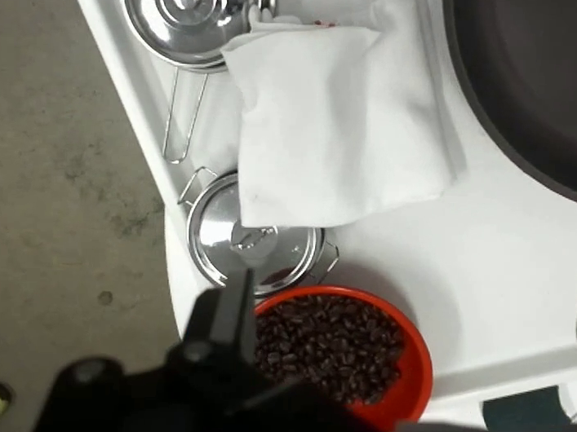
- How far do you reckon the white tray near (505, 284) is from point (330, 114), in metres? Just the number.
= 0.220
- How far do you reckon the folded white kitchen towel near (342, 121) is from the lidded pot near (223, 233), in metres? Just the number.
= 0.127
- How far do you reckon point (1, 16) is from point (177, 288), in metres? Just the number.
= 0.960
